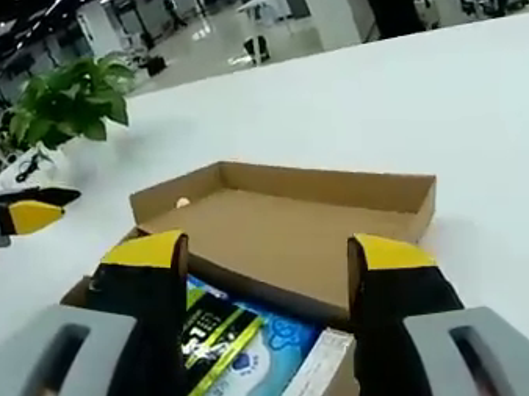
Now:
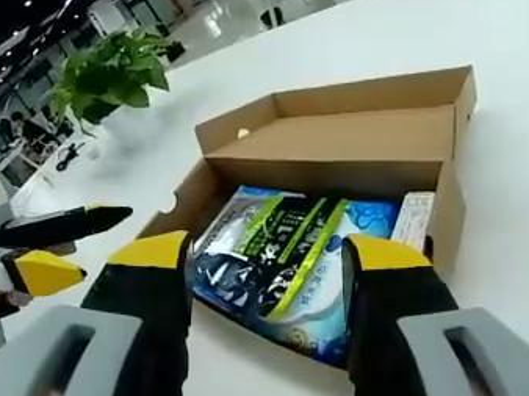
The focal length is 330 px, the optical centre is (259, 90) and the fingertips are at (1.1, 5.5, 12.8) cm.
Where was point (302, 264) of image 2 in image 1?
[207, 374]
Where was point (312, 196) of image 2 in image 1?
[233, 299]
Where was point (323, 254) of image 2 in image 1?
[228, 369]
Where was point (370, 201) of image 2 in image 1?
[289, 319]
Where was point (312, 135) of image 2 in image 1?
[253, 220]
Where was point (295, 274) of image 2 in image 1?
[197, 384]
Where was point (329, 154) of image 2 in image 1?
[257, 259]
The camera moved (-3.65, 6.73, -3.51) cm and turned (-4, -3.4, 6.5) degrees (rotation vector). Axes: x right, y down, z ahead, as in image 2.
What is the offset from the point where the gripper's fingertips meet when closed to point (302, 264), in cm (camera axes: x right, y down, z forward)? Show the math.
In image 1: (207, 374)
Lens distortion: too large to triangulate
Estimated depth ≈ 21.9 cm
Right of the camera ≈ 3.2 cm
Down from the camera ≈ 12.9 cm
From the fingertips = (right, down, depth) - fingertips = (3.2, 12.9, 21.9) - (1.1, 5.5, 12.8) = (2.1, 7.4, 9.1) cm
Between the fingers? no
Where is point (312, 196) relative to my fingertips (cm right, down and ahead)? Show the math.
In image 1: (233, 299)
Lens distortion: too large to triangulate
Estimated depth ≈ 31.1 cm
Right of the camera ≈ 5.2 cm
Down from the camera ≈ 10.5 cm
From the fingertips = (right, down, depth) - fingertips = (5.2, 10.5, 31.1) - (1.1, 5.5, 12.8) = (4.1, 5.0, 18.3) cm
Between the fingers? no
